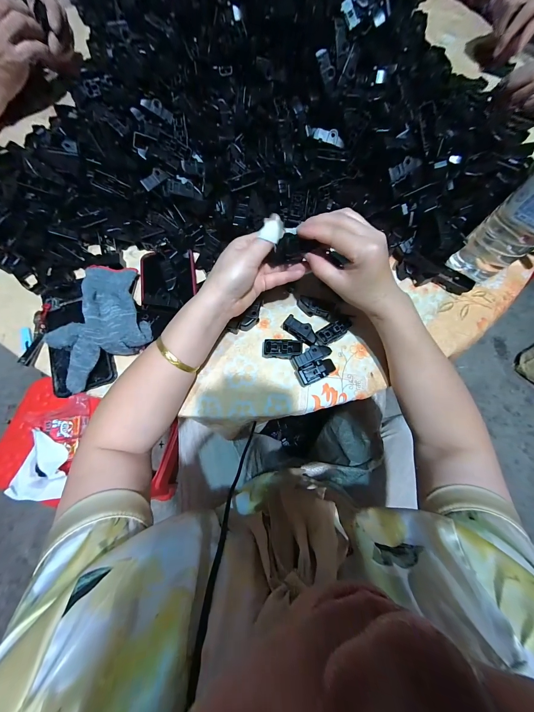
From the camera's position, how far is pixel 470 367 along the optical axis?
1.21m

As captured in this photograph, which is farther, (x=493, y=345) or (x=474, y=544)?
(x=493, y=345)

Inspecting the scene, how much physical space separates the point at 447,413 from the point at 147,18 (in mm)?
602

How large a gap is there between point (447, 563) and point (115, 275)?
48.9cm

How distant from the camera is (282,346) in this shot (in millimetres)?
332

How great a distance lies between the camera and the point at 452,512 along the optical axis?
0.24m

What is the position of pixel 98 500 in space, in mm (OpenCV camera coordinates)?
(-149, 127, 226)

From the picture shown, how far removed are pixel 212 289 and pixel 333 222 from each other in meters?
0.14

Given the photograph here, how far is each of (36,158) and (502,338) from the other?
67.39 inches

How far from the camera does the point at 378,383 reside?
333 millimetres

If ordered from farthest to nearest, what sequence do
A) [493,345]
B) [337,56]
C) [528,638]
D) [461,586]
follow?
1. [493,345]
2. [337,56]
3. [461,586]
4. [528,638]

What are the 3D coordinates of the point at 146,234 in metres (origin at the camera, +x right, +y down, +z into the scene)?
(-0.181, -0.183, 0.385)

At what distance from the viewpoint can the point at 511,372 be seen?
1.17 m

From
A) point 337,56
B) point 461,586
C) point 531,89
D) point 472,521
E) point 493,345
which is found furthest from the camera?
point 493,345

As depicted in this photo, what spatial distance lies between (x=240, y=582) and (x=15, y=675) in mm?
143

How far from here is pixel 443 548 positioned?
219mm

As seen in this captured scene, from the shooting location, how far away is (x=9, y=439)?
62.1 centimetres

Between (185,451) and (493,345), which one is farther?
(493,345)

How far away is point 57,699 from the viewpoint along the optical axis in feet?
0.43

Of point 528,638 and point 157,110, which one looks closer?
point 528,638

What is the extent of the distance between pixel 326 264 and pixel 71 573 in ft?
1.10

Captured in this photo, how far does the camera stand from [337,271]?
0.889ft

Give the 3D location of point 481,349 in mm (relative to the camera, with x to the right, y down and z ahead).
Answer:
(1014, -33, 1209)
